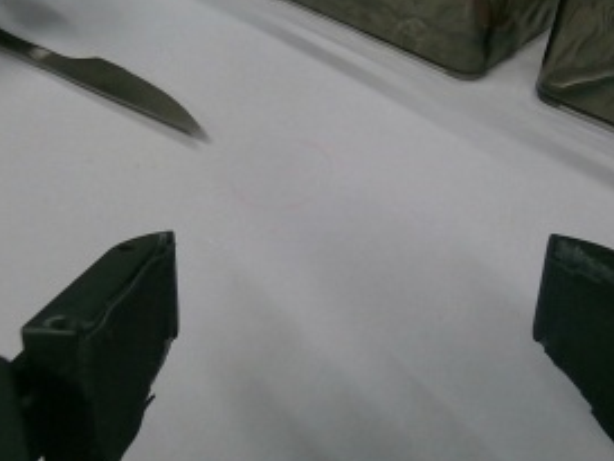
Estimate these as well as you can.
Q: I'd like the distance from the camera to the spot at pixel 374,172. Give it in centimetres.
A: About 18 centimetres.
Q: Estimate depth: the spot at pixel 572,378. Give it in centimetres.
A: About 9 centimetres.
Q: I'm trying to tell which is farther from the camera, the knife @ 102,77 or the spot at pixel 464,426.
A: The knife @ 102,77.
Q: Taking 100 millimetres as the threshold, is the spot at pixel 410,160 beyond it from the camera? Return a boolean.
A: True
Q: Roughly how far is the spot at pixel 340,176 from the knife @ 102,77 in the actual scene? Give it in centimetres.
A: About 14 centimetres.
